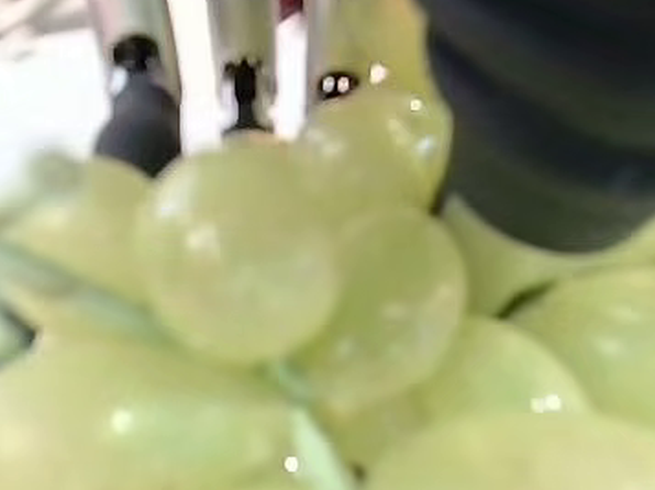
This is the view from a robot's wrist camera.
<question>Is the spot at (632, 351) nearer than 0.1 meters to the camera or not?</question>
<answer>yes</answer>
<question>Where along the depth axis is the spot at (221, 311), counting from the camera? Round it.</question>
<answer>About 7 centimeters.</answer>
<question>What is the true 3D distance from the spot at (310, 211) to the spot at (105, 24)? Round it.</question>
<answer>It comes to 6 centimeters.</answer>
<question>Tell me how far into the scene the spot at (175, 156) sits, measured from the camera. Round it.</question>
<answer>It's 11 centimeters away.</answer>
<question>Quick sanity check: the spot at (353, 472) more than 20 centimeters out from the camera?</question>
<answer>no</answer>
